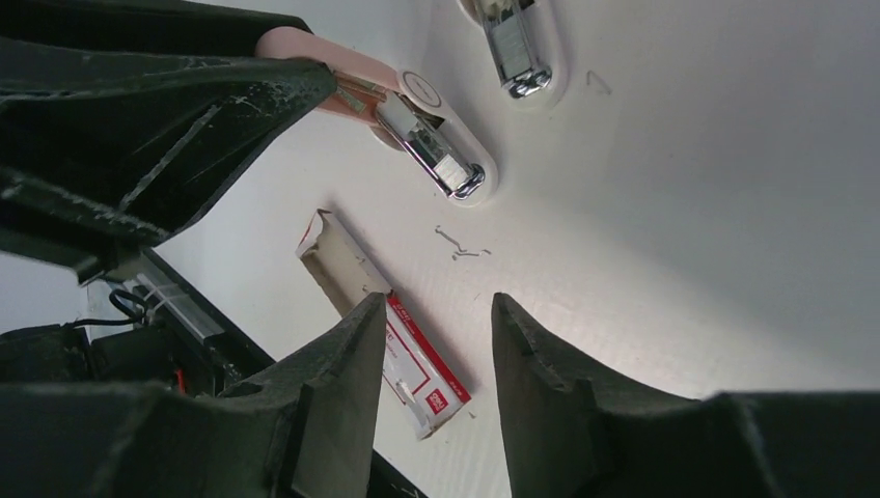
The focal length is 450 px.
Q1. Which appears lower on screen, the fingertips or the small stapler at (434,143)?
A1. The fingertips

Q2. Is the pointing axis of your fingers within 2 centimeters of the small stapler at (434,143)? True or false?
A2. True

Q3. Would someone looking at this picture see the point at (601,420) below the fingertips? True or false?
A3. True

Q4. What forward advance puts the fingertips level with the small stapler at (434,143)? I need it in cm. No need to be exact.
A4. 7 centimeters

